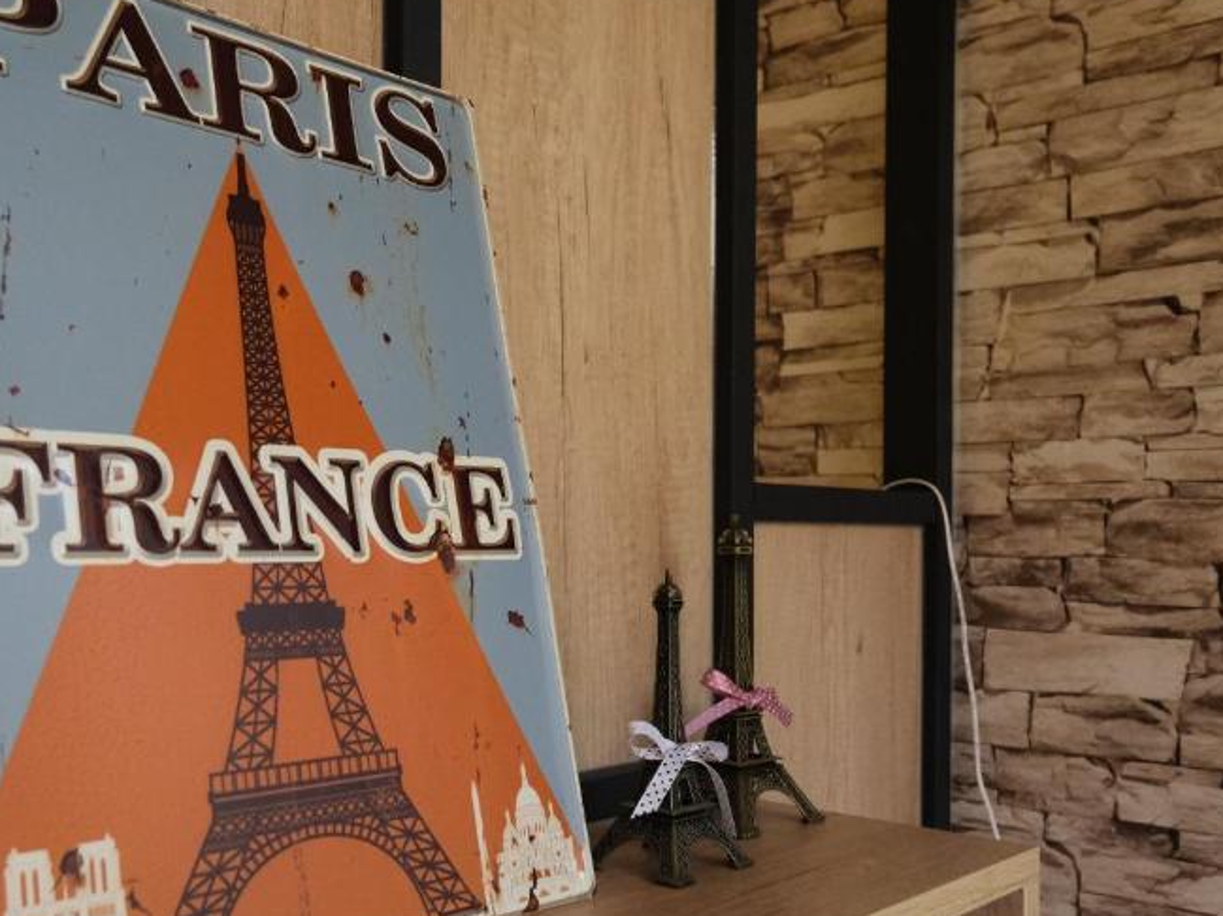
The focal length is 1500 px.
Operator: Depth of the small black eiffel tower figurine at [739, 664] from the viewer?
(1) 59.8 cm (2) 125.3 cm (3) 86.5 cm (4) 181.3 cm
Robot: (1) 59.8 cm
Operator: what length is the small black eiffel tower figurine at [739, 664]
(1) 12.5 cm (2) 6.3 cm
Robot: (1) 12.5 cm
